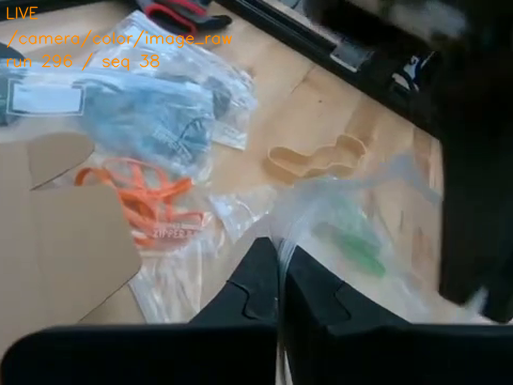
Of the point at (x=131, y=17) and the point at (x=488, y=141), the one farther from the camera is the point at (x=131, y=17).
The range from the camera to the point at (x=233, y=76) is 17.1 inches.
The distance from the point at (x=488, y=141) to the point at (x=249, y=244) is 8.1 inches.
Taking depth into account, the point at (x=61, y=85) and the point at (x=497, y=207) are 11.7 inches apart.
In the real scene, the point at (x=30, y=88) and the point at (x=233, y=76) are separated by 9.3 inches, point to point.
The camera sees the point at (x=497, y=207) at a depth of 4.6 inches.
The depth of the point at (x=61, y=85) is 10.7 inches.
